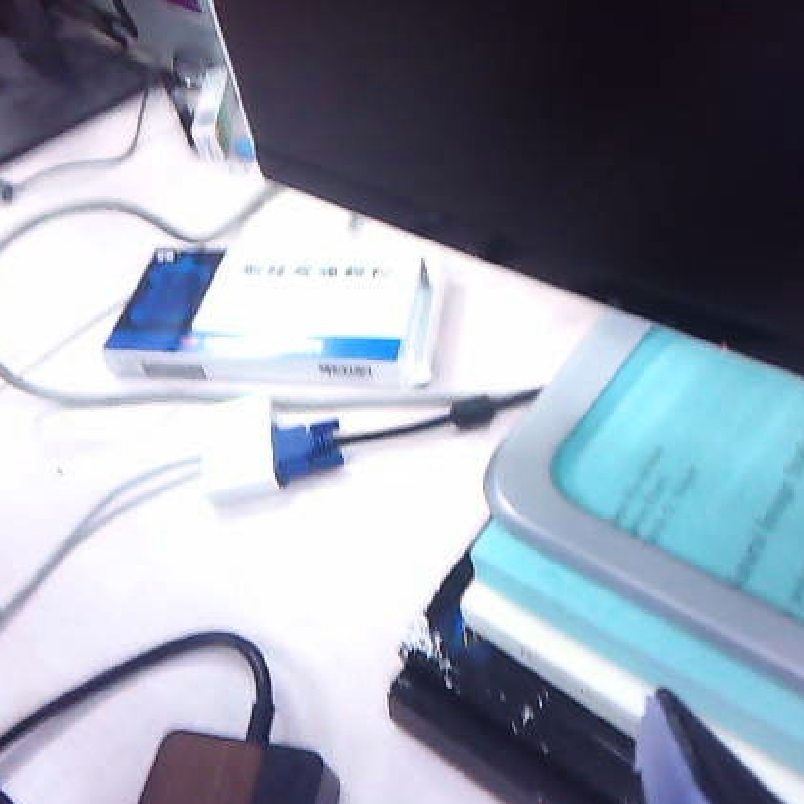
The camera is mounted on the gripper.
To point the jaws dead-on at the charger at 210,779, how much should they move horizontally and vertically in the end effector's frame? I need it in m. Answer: It's 0.067m to the left and 0.244m down.
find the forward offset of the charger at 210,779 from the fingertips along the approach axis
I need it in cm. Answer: Roughly 14.9cm ahead of the tips.
